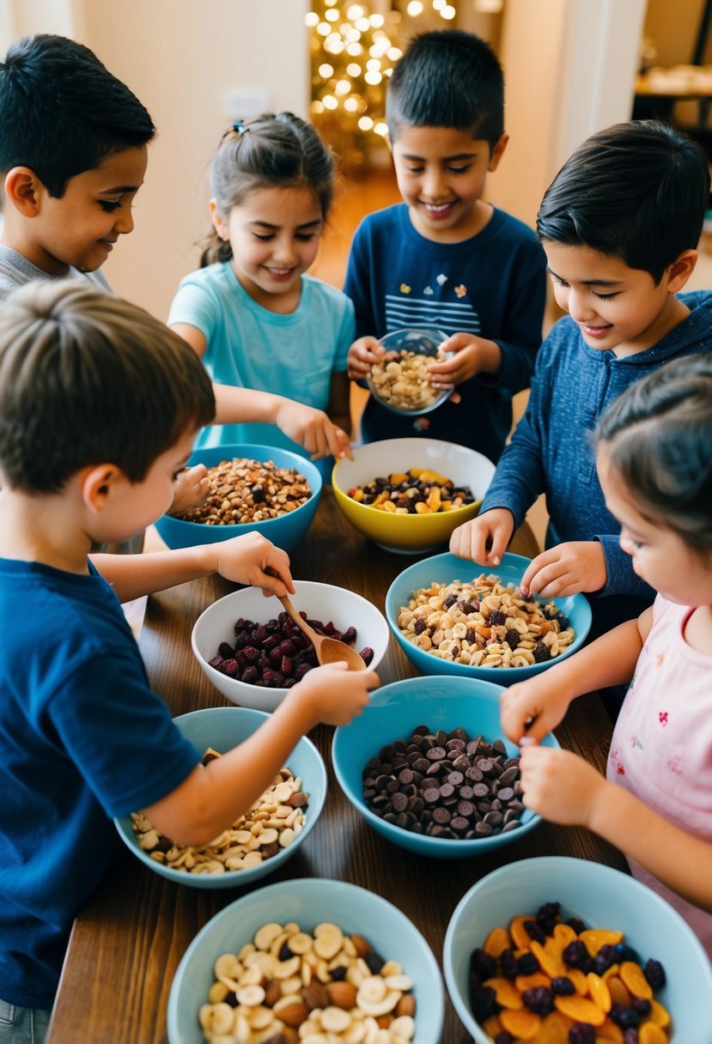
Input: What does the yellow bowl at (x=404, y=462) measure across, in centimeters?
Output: I'd put it at 23.4 cm.
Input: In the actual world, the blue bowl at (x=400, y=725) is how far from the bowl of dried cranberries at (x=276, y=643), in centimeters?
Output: Roughly 19.2 cm in a straight line.
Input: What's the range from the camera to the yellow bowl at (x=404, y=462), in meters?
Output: Roughly 1.755 m.
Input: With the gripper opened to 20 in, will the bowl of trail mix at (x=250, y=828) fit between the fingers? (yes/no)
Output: Yes
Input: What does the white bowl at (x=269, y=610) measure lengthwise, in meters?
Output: That's around 0.225 m.
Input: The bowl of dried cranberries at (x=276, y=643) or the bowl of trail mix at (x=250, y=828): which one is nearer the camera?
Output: The bowl of trail mix is nearer the lens.
